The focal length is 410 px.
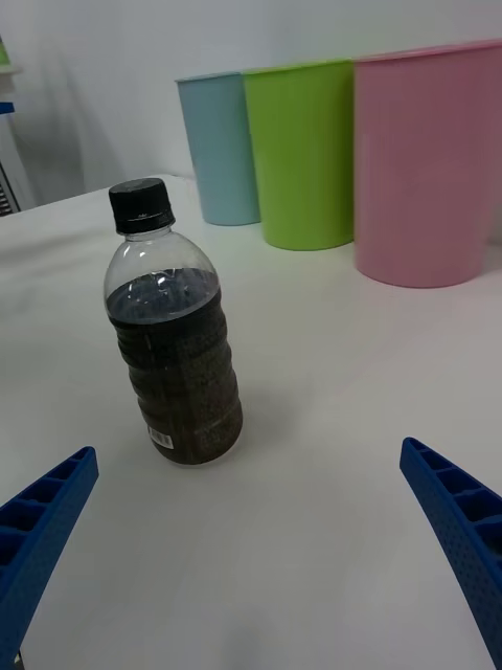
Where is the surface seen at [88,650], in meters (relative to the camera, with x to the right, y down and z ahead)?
(-0.077, 0.153, 0.199)

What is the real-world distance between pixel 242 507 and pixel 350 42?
61.7cm

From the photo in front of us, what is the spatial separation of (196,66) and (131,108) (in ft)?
1.18

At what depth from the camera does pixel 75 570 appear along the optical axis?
0.765ft

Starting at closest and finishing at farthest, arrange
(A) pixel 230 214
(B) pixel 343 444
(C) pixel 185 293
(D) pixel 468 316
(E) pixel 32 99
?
(C) pixel 185 293 < (B) pixel 343 444 < (D) pixel 468 316 < (A) pixel 230 214 < (E) pixel 32 99

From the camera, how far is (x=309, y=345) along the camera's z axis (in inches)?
15.27

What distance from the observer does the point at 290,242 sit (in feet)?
1.90

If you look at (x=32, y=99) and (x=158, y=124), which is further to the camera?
(x=32, y=99)

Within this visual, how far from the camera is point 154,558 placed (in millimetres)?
234

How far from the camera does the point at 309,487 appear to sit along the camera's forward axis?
10.26 inches

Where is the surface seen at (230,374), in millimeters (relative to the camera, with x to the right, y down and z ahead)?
(-11, 24, 273)

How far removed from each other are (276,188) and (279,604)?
479 mm

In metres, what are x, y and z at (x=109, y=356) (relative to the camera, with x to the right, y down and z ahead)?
(-0.138, 0.018, 0.413)

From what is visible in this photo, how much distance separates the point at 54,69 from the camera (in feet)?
4.56

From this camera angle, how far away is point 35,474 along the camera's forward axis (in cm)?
29.5

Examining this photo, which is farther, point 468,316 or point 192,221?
point 192,221

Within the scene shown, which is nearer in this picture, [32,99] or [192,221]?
[192,221]

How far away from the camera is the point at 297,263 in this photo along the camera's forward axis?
0.55 metres

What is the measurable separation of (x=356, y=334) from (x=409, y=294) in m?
0.10

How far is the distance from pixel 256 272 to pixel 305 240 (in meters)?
0.09

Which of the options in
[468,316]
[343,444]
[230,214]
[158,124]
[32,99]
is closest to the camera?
[343,444]

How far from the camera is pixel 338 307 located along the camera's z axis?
441 mm

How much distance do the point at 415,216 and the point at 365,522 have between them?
0.31 metres
